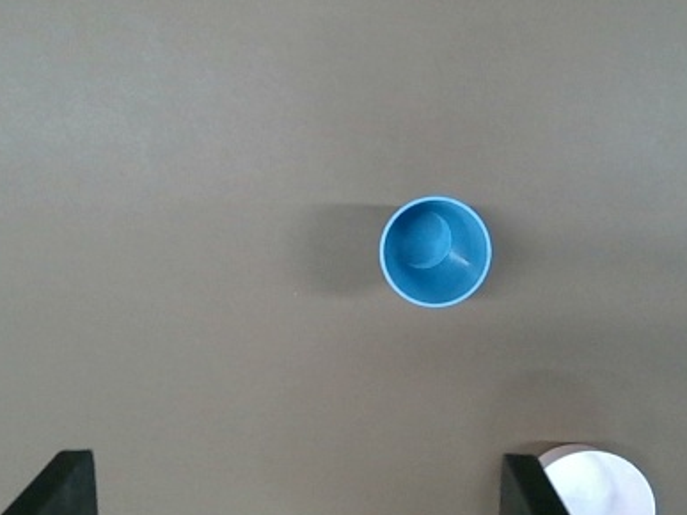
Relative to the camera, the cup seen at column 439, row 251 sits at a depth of 61.6 centimetres.
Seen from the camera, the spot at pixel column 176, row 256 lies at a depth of 62.6 centimetres.
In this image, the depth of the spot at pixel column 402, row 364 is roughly 64.1 centimetres.
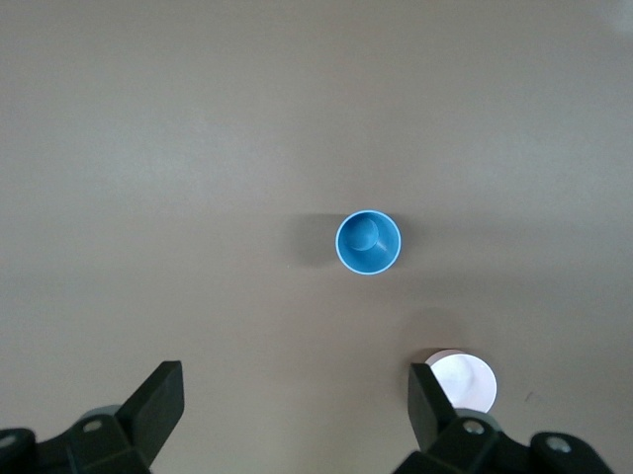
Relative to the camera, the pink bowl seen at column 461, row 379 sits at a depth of 61.1 centimetres.
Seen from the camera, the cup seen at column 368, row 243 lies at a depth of 59.1 centimetres.
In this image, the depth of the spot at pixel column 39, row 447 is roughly 10.5 centimetres.
